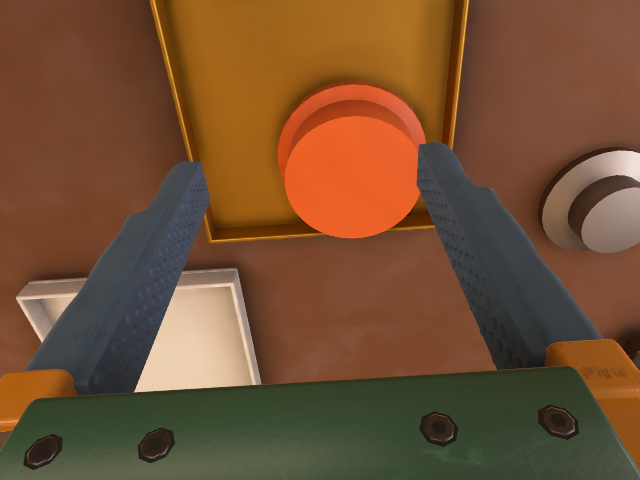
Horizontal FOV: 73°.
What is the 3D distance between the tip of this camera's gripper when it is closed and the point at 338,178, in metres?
0.05

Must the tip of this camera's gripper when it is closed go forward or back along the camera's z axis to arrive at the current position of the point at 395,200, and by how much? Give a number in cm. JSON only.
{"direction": "forward", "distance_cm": 5.3}

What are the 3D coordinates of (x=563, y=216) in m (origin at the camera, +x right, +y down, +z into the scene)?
(0.150, -0.014, 0.267)

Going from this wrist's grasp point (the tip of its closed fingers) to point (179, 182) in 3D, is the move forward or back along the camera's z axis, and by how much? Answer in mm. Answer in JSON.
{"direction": "back", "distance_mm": 19}

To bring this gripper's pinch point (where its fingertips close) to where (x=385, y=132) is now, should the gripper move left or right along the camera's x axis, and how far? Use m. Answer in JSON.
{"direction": "right", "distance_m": 0.033}

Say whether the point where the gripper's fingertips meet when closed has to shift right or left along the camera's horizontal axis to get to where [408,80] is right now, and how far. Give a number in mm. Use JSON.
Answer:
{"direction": "right", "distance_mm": 49}

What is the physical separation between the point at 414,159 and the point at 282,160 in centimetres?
7.1

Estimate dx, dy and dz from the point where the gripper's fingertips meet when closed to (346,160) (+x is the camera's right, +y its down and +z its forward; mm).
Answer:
(16, -12, 40)

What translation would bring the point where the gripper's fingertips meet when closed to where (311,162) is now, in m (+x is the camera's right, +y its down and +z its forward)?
(-0.001, -0.011, 0.042)

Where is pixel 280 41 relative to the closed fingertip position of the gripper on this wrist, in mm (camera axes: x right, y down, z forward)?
(-16, -70, 45)

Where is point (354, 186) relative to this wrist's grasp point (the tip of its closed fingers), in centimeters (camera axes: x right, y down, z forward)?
(2.0, -0.1, 4.7)

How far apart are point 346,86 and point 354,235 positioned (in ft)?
0.25

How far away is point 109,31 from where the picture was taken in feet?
0.70

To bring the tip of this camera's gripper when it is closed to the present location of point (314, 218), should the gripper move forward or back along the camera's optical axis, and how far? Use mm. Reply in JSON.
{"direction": "forward", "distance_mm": 61}

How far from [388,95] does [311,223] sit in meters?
0.07

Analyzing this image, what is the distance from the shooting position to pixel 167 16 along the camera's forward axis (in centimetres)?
20.4

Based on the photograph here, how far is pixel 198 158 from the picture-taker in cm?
23.9

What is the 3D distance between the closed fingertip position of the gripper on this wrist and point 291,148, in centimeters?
5.1

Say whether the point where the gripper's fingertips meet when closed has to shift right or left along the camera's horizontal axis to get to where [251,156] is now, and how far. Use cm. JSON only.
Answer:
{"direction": "left", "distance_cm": 3.5}

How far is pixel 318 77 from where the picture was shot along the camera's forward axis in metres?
0.22
